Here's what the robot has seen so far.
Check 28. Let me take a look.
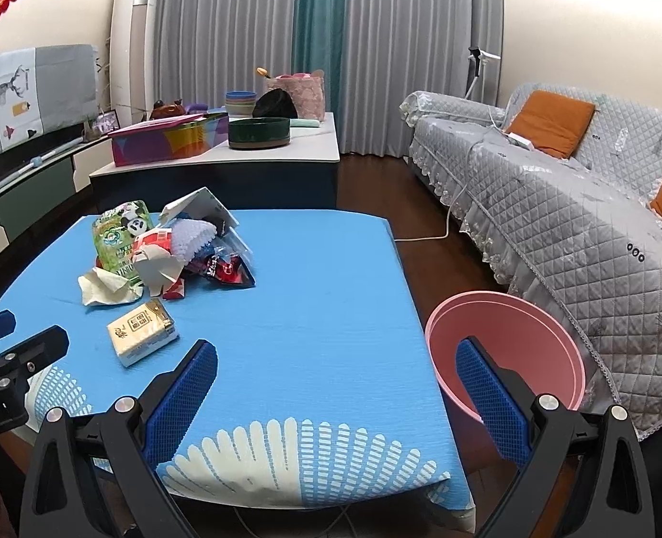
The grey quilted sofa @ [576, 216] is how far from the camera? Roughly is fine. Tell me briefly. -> Somewhere near 47cm.
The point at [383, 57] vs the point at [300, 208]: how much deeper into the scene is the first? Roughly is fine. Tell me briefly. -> Approximately 125cm.
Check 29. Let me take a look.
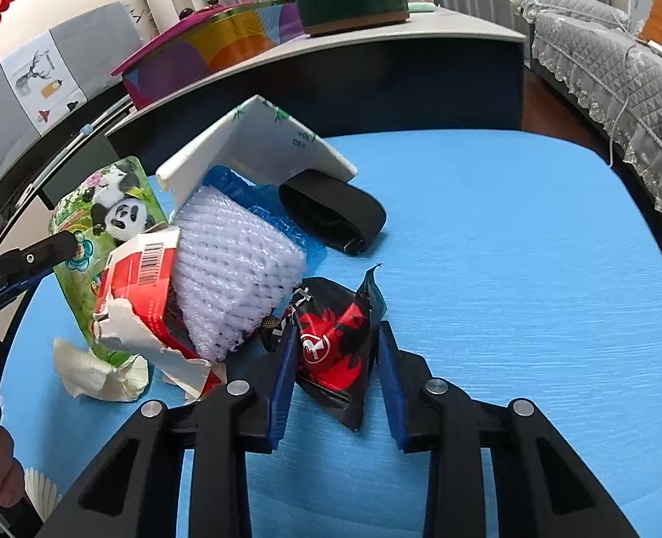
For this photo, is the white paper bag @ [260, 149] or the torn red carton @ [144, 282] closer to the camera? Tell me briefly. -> The torn red carton is closer to the camera.
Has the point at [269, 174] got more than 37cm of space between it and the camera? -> no
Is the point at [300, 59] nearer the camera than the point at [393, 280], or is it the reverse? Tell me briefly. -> The point at [393, 280] is the nearer one.
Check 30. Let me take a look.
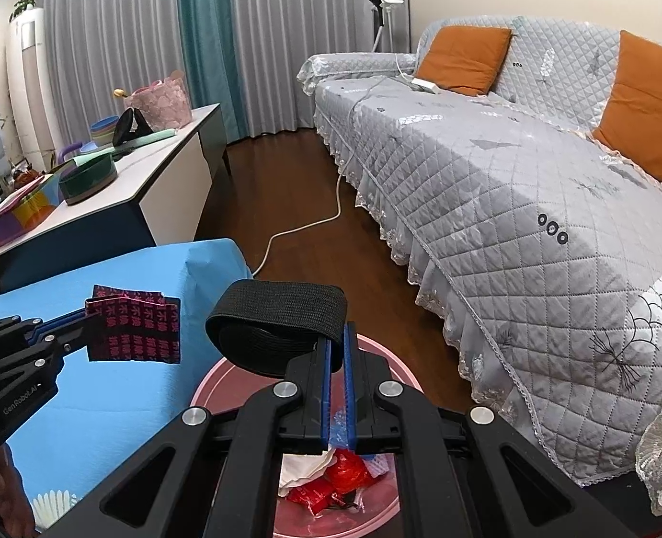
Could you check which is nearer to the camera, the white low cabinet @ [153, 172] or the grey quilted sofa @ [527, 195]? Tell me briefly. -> Should be the grey quilted sofa.
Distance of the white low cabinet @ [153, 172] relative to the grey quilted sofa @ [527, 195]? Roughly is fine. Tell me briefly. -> ~63cm
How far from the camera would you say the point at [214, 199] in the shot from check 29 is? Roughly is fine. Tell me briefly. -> Approximately 14cm.
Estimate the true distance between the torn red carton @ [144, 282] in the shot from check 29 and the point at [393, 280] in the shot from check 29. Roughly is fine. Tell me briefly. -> ~13cm
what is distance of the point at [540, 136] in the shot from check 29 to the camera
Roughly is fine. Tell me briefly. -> That's 21cm.
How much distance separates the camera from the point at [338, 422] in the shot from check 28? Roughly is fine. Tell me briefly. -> It's 22cm away.
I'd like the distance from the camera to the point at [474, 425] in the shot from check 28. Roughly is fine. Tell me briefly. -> About 25cm.
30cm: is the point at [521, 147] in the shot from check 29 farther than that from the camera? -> no
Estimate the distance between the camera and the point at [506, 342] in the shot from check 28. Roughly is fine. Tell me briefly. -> 42cm or so.
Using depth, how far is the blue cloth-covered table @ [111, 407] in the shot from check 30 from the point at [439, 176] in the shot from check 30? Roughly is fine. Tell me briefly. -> Roughly 58cm.
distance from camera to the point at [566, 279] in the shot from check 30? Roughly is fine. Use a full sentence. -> The point at [566, 279] in the shot from check 30 sits about 24cm away.
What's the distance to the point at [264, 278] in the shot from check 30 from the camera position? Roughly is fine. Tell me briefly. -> It's 86cm away.
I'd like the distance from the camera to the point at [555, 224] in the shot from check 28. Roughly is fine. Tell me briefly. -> Roughly 54cm.
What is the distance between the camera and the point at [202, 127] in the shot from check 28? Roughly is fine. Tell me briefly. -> Looks like 54cm.
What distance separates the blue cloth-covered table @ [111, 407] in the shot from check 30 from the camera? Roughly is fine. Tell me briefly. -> It's about 23cm away.
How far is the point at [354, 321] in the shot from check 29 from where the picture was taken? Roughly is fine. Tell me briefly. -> Maybe 12cm.
